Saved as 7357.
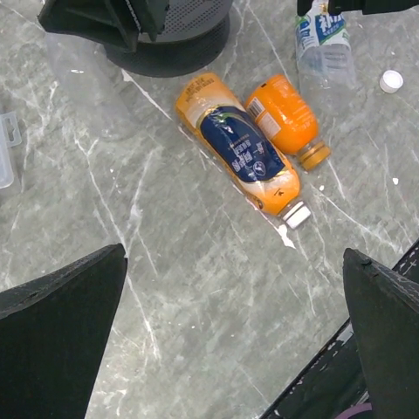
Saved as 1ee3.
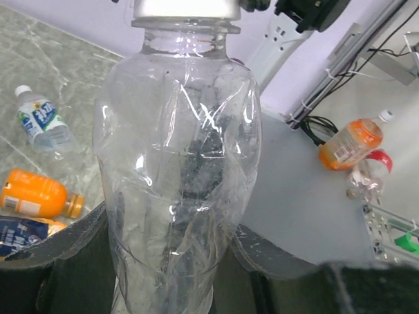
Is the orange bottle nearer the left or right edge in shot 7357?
right

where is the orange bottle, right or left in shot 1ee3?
left

